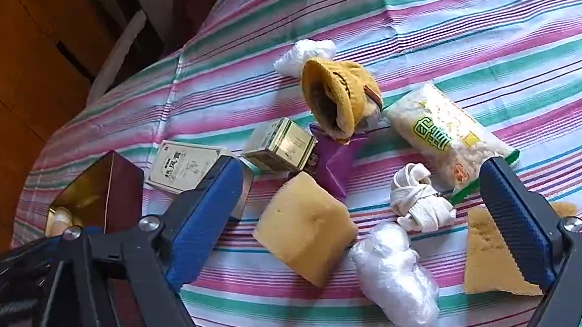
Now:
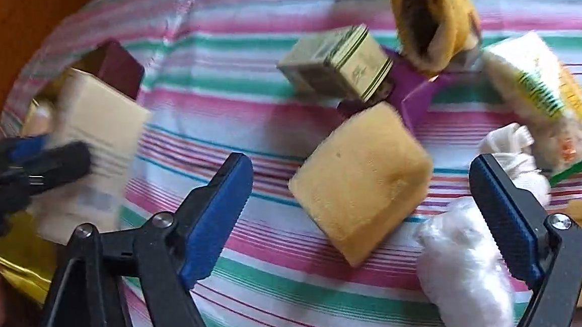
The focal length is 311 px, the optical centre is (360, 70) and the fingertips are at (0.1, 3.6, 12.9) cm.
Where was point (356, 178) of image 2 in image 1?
[292, 224]
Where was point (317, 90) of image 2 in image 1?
[272, 168]
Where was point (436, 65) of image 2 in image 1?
[345, 133]
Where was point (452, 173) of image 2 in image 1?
[378, 208]
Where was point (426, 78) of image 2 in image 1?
[342, 144]
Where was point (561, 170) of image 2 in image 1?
[459, 190]
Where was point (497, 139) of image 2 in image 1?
[398, 178]
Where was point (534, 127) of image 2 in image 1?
[435, 159]
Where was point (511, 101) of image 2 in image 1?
[415, 144]
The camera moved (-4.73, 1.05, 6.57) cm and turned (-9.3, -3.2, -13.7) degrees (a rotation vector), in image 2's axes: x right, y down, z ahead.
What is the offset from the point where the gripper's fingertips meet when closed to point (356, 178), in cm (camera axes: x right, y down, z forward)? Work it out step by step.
In image 1: (292, 224)
Lens distortion: too large to triangulate
Estimated depth ≈ 11.5 cm
Right of the camera ≈ -0.1 cm
Down from the camera ≈ 4.2 cm
Offset = (right, down, depth) - fingertips = (-0.1, 4.2, 11.5) - (0.1, 3.6, 12.9) = (-0.2, 0.6, -1.4) cm
Between the fingers? yes
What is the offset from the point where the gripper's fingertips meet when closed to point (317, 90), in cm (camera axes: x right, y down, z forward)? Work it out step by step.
In image 1: (272, 168)
Lens distortion: too large to triangulate
Estimated depth ≈ 19.5 cm
Right of the camera = (x - centre x) · depth / focal length = (317 - 360) · 19.5 / 311 = -2.7 cm
Down from the camera = (y - centre y) · depth / focal length = (90 - 70) · 19.5 / 311 = 1.3 cm
Offset = (right, down, depth) - fingertips = (-2.7, 1.3, 19.5) - (0.1, 3.6, 12.9) = (-2.8, -2.3, 6.6) cm
Between the fingers? no
